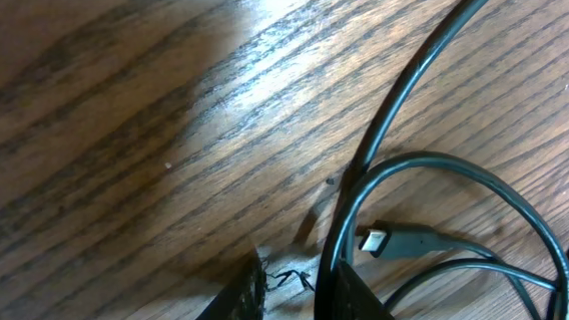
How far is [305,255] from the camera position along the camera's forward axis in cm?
10.1

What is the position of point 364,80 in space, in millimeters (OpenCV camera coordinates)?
(21, -21, 85)

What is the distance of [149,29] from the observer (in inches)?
2.54

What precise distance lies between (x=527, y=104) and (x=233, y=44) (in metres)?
0.11

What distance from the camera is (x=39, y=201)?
0.228ft

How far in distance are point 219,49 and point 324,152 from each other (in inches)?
1.49

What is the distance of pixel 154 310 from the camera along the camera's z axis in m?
0.09

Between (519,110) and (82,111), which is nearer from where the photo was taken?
(82,111)

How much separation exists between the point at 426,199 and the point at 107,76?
101 mm

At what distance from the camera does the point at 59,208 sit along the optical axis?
0.234ft

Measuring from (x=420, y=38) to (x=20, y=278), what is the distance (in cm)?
11.3

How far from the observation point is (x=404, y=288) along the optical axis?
12.5 centimetres

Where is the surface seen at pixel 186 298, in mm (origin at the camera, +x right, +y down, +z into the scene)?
(-27, 39, 92)

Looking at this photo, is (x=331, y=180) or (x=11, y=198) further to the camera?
(x=331, y=180)

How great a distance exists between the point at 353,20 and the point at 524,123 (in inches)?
3.29

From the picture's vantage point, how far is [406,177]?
104 millimetres

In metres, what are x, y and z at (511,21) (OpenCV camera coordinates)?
(0.069, -0.042, 0.095)

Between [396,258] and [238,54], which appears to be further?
[396,258]

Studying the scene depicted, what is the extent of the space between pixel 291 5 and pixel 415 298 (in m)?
0.12

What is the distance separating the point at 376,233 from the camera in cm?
10.5

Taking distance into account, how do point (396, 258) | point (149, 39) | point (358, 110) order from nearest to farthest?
point (149, 39) → point (358, 110) → point (396, 258)

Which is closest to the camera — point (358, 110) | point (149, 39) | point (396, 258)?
point (149, 39)

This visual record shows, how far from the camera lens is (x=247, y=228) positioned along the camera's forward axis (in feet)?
0.29
